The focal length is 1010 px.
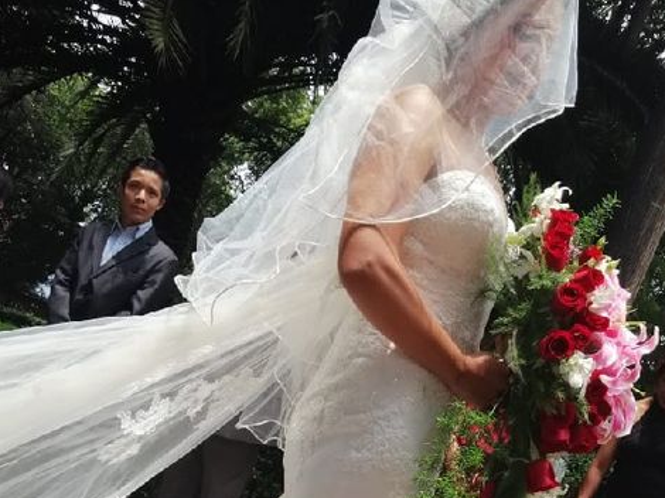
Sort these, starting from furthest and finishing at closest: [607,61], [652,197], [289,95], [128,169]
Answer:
1. [289,95]
2. [607,61]
3. [652,197]
4. [128,169]

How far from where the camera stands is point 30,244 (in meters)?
25.8

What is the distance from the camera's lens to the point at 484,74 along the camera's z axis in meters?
2.30

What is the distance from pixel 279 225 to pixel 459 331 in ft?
1.68

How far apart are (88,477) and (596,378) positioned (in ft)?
4.07

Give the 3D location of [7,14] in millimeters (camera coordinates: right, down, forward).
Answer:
(-3352, -2417, 10522)

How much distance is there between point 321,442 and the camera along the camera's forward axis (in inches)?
89.0

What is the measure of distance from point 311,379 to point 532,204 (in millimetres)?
669

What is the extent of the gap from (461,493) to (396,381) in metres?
0.28

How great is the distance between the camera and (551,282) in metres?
2.11

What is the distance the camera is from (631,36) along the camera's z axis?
9201mm

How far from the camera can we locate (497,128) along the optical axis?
230 cm

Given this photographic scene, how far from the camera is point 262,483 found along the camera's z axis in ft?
20.9

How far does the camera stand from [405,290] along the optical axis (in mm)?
2064

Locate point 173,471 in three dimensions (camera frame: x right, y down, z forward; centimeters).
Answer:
(-81, 114, 514)

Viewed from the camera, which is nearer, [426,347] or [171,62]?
[426,347]

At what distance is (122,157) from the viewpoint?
19.7 meters

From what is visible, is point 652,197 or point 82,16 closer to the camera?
point 652,197

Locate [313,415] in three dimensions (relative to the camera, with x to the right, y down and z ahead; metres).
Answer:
(-0.04, 0.38, 2.31)

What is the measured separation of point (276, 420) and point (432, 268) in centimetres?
68

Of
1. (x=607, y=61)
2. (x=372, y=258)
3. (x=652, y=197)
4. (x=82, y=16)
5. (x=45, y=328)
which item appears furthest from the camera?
(x=82, y=16)

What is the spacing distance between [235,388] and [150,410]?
0.71ft

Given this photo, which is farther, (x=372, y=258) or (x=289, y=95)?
(x=289, y=95)
